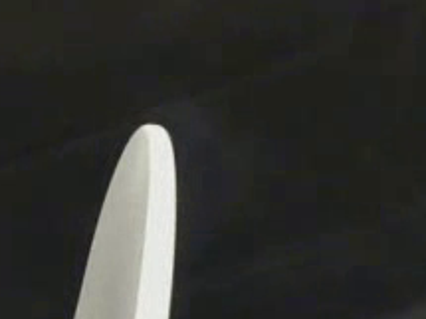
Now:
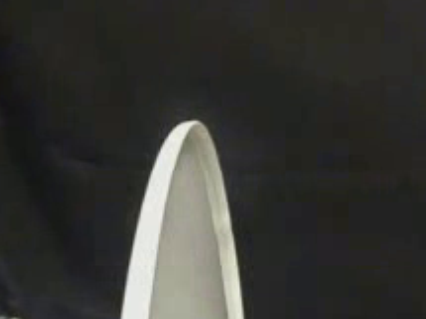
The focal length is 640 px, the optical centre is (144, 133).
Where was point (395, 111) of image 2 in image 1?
[105, 67]
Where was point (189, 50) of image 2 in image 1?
out of view
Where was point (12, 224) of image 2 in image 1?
out of view
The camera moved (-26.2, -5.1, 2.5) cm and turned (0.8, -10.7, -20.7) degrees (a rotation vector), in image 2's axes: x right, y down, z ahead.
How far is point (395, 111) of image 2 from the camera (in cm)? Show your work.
In image 1: (105, 67)
Lens distortion: too large to triangulate
Depth ≈ 106.8 cm
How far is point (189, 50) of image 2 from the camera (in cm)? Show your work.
In image 1: out of view, so can't triangulate
Depth ≈ 112.3 cm
